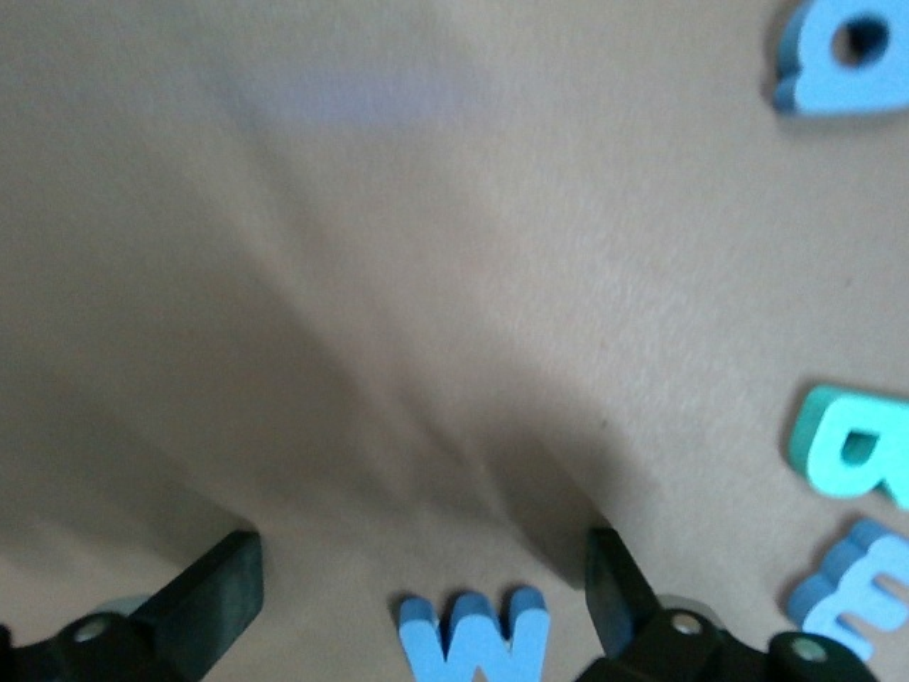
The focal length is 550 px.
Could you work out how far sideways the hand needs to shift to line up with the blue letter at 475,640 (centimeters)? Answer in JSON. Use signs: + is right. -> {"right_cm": 1.4}
